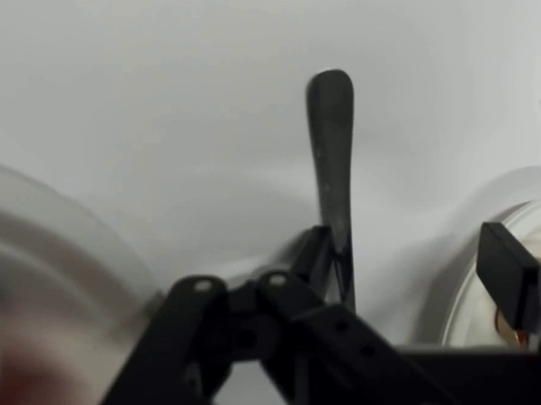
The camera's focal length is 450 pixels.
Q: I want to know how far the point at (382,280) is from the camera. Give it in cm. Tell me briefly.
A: The point at (382,280) has a depth from the camera of 18.0cm.
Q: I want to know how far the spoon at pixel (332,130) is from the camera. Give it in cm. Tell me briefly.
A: The spoon at pixel (332,130) has a depth from the camera of 16.3cm.
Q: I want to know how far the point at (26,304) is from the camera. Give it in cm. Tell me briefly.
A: The point at (26,304) has a depth from the camera of 13.5cm.
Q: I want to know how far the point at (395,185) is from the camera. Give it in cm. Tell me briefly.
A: The point at (395,185) has a depth from the camera of 17.7cm.
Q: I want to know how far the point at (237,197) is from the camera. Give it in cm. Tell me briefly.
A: The point at (237,197) has a depth from the camera of 15.4cm.
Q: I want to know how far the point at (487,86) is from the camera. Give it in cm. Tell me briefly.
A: The point at (487,86) has a depth from the camera of 18.8cm.
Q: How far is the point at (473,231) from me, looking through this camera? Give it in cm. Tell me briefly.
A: In camera coordinates, the point at (473,231) has a depth of 19.5cm.
